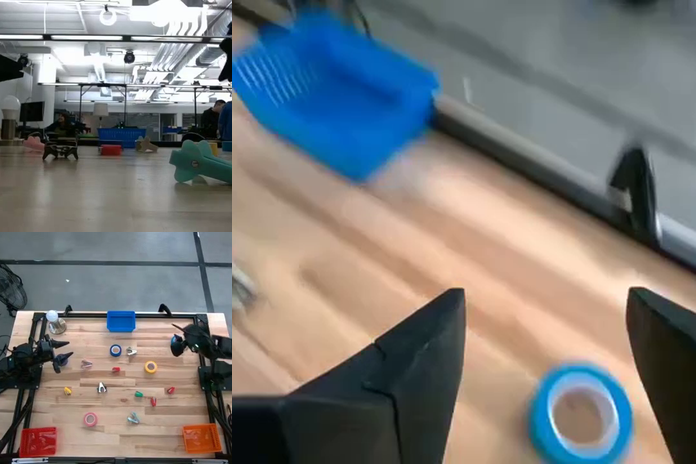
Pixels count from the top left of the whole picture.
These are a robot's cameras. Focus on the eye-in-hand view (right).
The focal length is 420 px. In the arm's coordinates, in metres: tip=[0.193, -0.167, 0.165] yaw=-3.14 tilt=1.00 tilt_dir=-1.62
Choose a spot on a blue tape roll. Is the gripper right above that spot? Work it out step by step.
Blue tape roll: pixel (580, 414)
Going straight down, the gripper lands at: (505, 437)
Gap right in the image ≈ 0.048 m
Gap up in the image ≈ 0.015 m
Image right, in the arm's axes = (cos(yaw), sin(yaw)) = (cos(-3.14), sin(-3.14)) = (-1.000, -0.002)
Image up, in the arm's axes = (-sin(yaw), cos(yaw)) = (0.002, -1.000)
Move = gap right · image right + gap up · image up = 0.048 · (-1.000, -0.002) + 0.015 · (0.002, -1.000) = (-0.048, -0.015) m
Target = tip + move = (0.193, -0.167) + (-0.048, -0.015) = (0.145, -0.182) m
Length of the move = √((-0.048)² + (-0.015)²) = 0.050 m
Lined up (within 0.02 m)? 0.050 ≥ 0.02, so no
